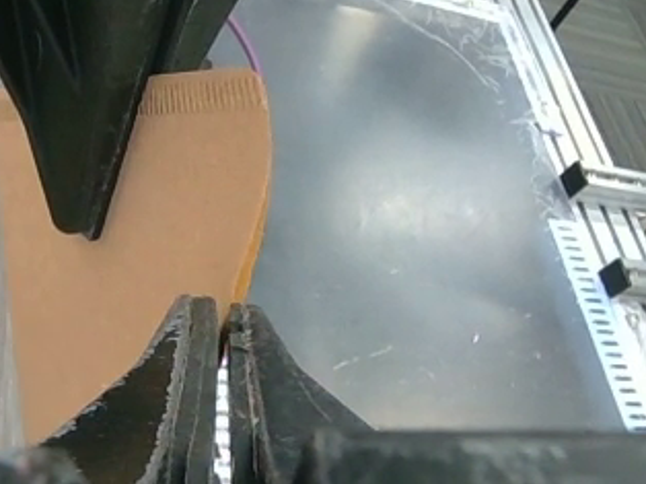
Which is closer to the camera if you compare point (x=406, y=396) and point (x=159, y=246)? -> Point (x=159, y=246).
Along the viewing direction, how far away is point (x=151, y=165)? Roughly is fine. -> 17 cm.
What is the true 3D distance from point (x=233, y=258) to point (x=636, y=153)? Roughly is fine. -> 256 cm.
